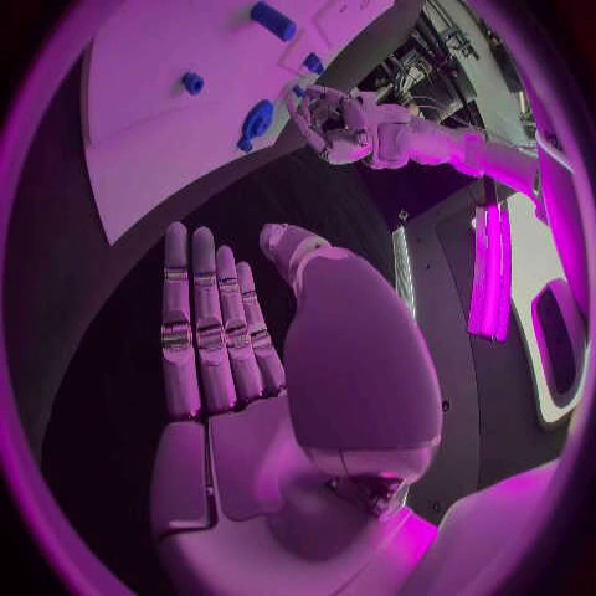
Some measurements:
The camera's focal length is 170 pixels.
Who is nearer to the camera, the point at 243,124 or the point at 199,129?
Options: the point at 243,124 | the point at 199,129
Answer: the point at 199,129
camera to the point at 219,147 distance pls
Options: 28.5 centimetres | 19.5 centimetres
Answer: 19.5 centimetres
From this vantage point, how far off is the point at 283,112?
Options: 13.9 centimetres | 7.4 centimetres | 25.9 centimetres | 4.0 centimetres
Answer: 25.9 centimetres
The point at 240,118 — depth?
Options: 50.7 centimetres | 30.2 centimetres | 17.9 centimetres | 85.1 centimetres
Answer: 17.9 centimetres
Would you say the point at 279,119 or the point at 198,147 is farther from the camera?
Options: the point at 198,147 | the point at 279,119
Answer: the point at 279,119
